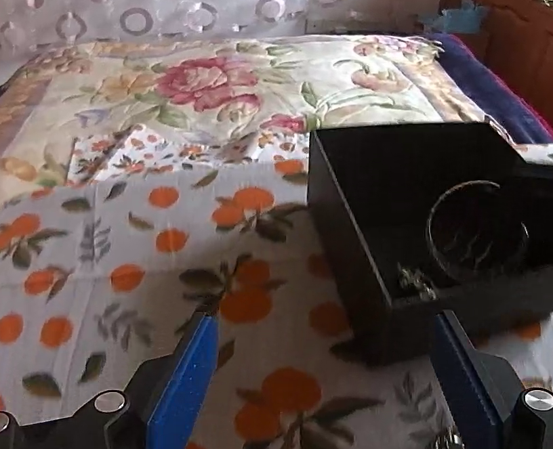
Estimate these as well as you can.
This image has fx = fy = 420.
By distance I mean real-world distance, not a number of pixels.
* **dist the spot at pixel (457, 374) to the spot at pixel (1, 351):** 23cm.
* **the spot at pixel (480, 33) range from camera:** 161cm.
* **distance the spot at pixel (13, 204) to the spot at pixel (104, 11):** 181cm.
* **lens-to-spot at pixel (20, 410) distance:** 17cm.
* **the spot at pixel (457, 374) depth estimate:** 9cm.
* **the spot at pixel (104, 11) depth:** 166cm.
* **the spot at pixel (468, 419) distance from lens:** 8cm.
